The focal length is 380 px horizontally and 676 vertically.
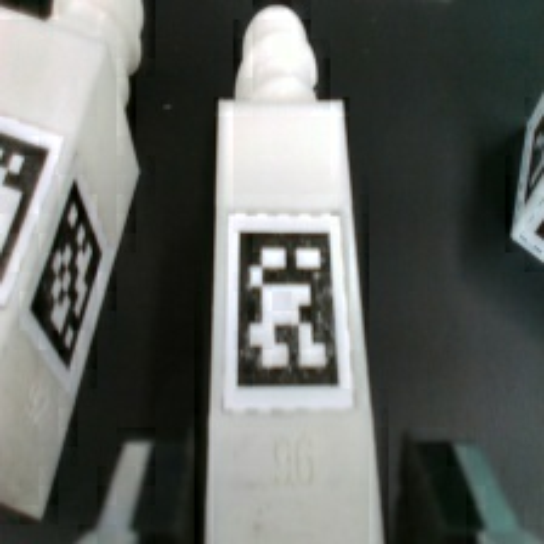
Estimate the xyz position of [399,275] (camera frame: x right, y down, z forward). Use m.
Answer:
(0.037, 0.001, 0.115)

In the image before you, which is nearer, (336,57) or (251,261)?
(251,261)

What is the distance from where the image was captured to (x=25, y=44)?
0.09 metres

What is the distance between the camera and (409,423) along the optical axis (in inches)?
4.04

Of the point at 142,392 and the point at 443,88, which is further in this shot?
the point at 443,88

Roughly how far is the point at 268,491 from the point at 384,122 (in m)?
0.09

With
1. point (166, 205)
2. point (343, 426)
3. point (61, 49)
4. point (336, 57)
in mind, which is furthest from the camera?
point (336, 57)

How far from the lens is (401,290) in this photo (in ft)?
0.37

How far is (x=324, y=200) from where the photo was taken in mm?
86

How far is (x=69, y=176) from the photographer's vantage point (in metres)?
0.09

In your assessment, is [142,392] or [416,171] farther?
[416,171]

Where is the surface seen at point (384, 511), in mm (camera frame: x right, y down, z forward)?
(27, 34, 96)

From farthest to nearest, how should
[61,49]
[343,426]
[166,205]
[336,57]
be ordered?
1. [336,57]
2. [166,205]
3. [61,49]
4. [343,426]

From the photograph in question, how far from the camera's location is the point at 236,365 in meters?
0.07

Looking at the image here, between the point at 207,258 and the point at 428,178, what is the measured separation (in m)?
0.07

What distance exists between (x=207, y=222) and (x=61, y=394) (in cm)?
4.6

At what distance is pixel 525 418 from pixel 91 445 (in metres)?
0.12

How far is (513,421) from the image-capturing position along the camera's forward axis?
0.10 meters

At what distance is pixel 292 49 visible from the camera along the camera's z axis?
104 millimetres

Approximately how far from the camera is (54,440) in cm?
9.4

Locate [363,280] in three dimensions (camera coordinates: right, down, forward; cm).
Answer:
(2.6, 0.2, 11.4)

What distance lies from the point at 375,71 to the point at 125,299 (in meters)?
0.09
